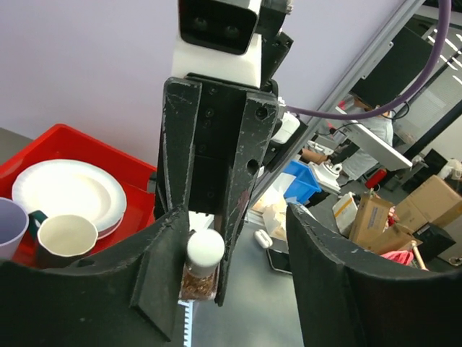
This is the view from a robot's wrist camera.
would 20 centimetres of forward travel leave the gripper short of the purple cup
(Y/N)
N
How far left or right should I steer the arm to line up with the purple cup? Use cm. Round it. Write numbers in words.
Thirty-three centimetres left
